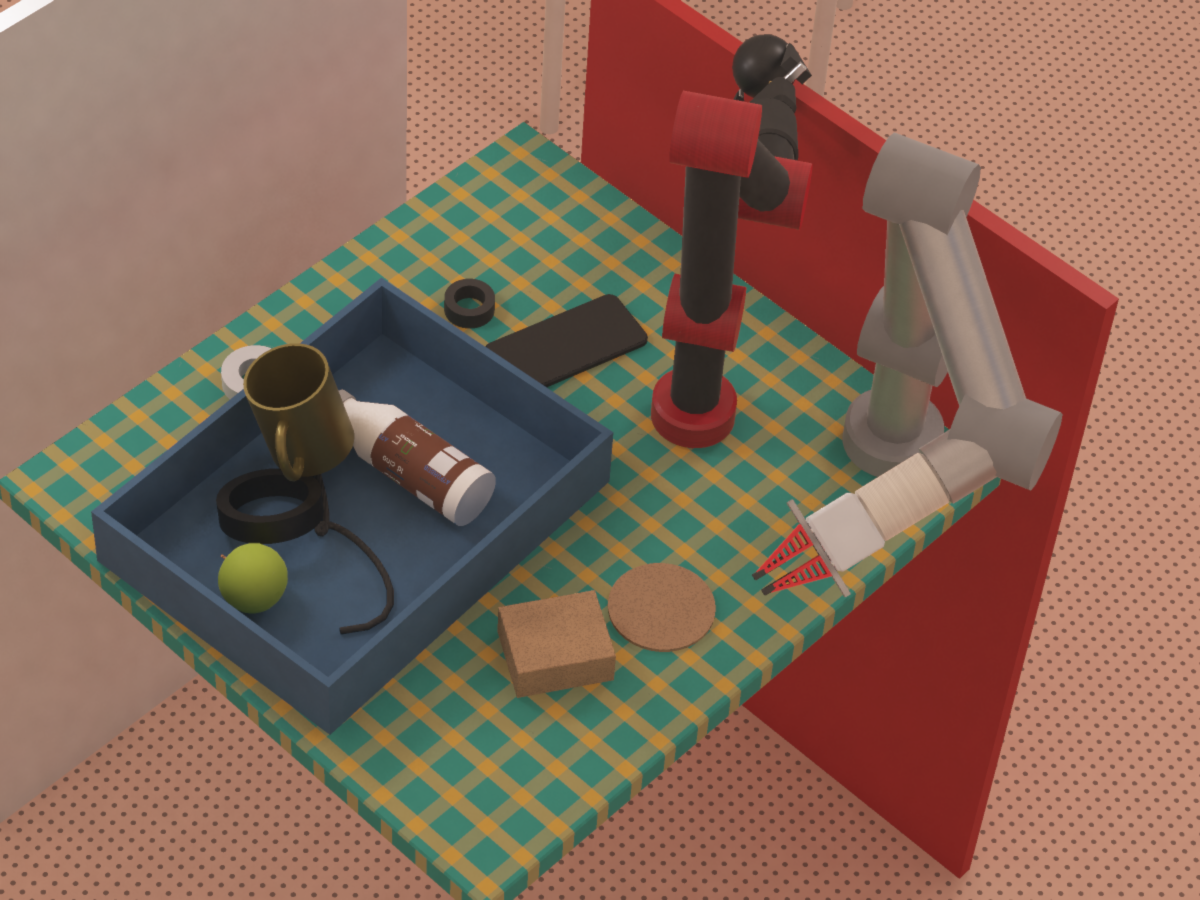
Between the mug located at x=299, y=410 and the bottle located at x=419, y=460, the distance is 0.13 meters.
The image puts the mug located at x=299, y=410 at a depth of 2.92 meters.
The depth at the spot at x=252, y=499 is 3.01 meters.
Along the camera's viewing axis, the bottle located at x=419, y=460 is 2.98 meters out.
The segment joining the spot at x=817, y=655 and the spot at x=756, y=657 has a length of 0.84 meters.
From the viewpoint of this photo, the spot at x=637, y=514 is 3.03 meters away.
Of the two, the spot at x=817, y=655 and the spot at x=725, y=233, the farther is the spot at x=817, y=655.
